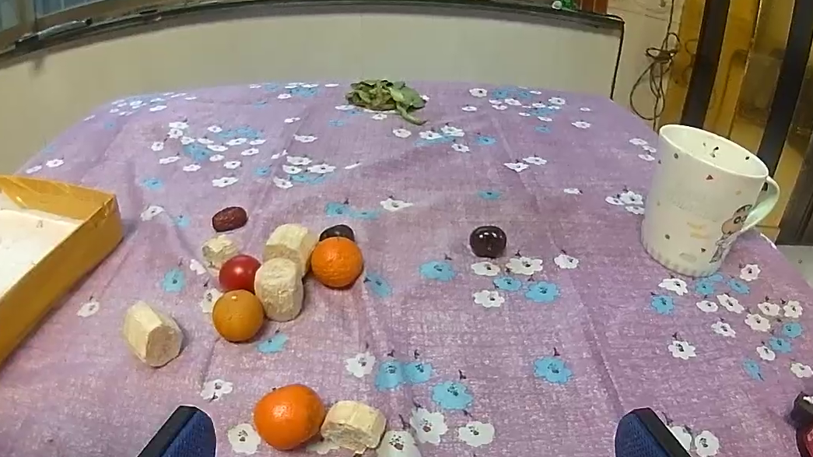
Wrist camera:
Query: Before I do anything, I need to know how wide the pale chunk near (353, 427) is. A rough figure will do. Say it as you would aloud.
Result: Three centimetres.
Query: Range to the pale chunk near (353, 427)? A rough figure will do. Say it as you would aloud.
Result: Twenty-one centimetres.
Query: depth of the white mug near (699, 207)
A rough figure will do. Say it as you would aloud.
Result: Thirty-two centimetres.
